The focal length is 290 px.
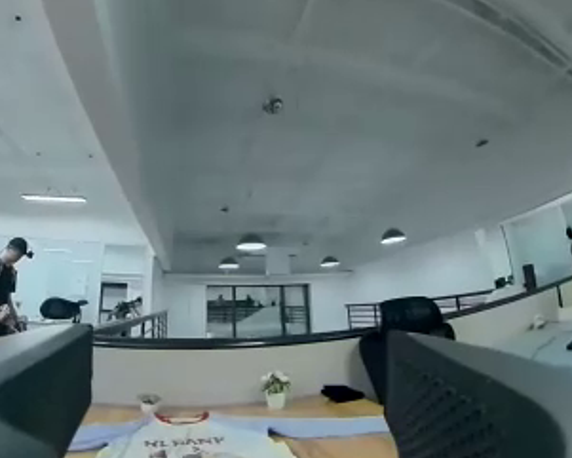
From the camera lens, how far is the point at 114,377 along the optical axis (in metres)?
0.997

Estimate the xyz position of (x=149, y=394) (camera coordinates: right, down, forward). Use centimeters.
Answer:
(-53.1, 69.9, 103.0)

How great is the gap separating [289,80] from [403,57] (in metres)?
1.331

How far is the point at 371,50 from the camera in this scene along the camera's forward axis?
107.70 inches

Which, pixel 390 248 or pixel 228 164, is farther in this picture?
pixel 390 248

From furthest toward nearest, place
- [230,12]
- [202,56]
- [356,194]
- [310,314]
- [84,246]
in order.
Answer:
1. [310,314]
2. [356,194]
3. [84,246]
4. [202,56]
5. [230,12]

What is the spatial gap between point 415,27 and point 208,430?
349.8 centimetres

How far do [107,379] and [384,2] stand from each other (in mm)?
3362

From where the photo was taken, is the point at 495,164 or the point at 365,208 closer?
the point at 495,164

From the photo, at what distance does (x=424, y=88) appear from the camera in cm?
337.5

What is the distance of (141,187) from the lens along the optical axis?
2297 mm

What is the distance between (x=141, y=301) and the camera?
5.183 metres

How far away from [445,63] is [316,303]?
18.914ft

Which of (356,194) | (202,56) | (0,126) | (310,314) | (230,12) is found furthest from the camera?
(310,314)

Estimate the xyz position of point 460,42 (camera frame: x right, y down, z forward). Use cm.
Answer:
(202.7, -196.4, 265.2)

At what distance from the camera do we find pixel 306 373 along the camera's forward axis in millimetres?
1283

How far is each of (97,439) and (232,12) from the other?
296.8cm

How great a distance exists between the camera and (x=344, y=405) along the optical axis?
1102 mm

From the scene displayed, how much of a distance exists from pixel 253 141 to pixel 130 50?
2.889 m

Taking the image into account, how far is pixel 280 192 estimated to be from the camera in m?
5.847

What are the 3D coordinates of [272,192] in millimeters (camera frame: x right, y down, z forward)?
(-261, -730, 5815)

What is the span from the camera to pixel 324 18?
2.302 m

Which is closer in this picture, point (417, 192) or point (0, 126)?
point (0, 126)
